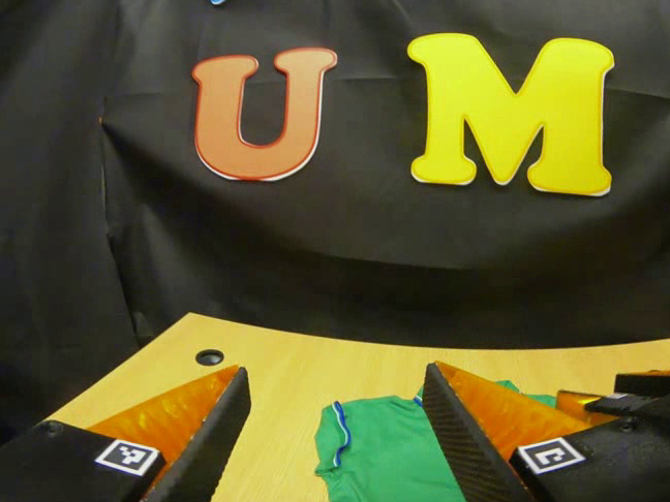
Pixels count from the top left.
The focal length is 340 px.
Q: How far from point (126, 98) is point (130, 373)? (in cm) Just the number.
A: 65.9
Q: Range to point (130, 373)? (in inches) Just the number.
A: 18.0
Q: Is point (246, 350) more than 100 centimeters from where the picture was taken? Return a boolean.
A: false
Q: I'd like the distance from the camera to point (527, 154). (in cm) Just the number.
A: 45.4
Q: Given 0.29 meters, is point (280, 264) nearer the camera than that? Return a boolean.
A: false
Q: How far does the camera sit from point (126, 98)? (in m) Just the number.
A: 0.568
